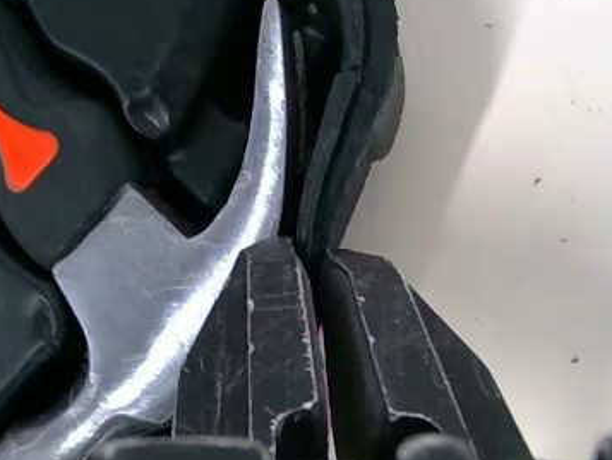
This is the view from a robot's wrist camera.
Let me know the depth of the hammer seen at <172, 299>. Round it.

0.11 m

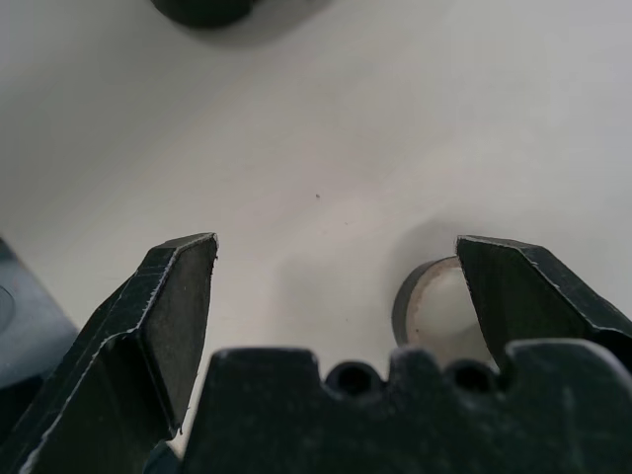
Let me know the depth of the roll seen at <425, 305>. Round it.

0.14 m

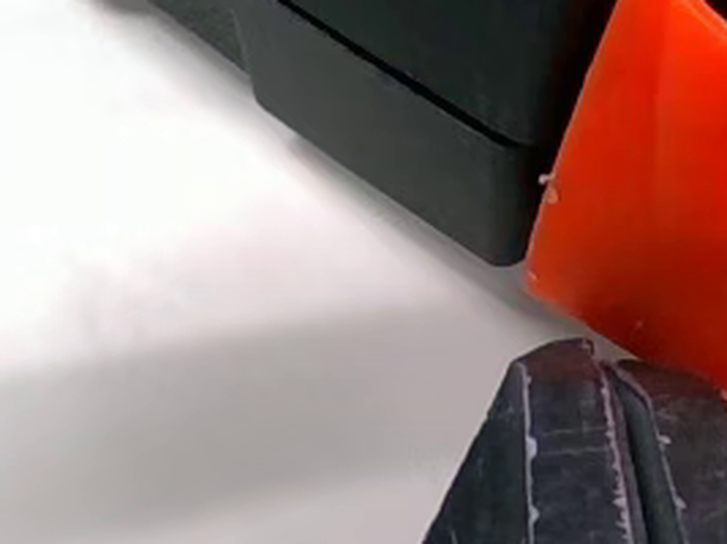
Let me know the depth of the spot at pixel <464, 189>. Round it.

0.12 m

